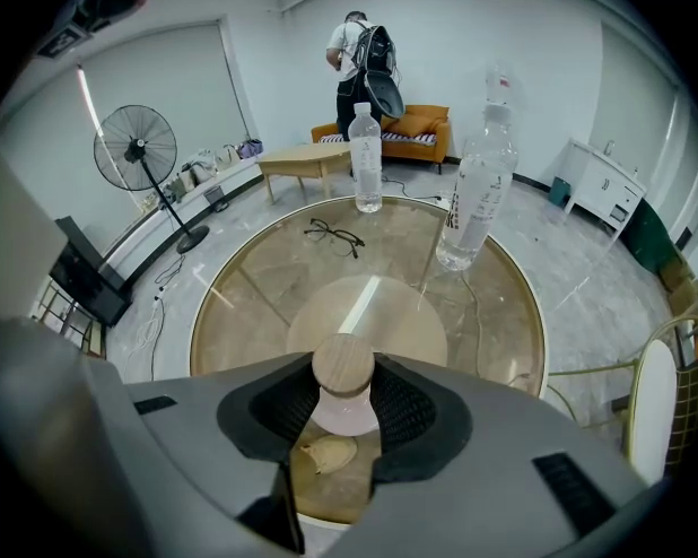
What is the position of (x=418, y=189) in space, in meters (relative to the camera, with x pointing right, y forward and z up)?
(0.629, 1.379, 0.804)

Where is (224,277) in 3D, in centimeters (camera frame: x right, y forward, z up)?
(-27.1, 32.4, 0.2)

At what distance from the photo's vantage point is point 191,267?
1131mm

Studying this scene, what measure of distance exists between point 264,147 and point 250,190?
0.721 meters

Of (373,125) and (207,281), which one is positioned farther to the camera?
(207,281)

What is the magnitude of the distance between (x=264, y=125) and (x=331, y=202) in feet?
8.817

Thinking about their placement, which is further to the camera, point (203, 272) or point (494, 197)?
point (203, 272)

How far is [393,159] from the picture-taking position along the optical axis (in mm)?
1994

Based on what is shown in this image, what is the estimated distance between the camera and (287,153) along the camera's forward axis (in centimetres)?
111.7

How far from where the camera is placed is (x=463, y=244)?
21.3cm

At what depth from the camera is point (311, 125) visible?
2255mm

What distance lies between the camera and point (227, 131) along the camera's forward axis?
62.54 inches

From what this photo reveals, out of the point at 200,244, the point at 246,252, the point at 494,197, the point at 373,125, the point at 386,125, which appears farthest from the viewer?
the point at 386,125

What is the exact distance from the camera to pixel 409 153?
1551 millimetres

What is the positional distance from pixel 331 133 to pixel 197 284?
8.441 feet

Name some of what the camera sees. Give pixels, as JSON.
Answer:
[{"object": "container", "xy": [345, 416]}, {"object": "round wooden lid", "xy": [342, 366]}, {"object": "round glass desk", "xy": [524, 316]}]

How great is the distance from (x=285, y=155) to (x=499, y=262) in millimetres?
1409

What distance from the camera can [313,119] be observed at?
214.7 cm
